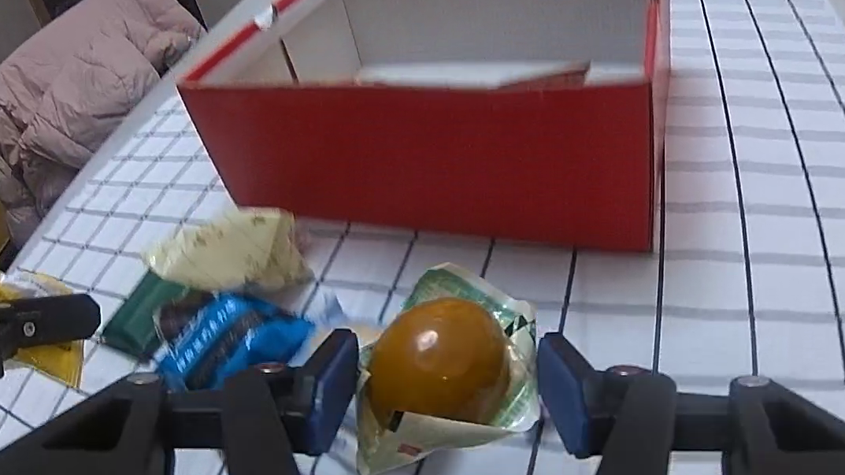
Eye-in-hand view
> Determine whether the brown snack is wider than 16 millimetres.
Yes
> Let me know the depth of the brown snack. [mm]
The brown snack sits about 134 millimetres away.
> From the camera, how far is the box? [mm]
The depth is 275 millimetres.
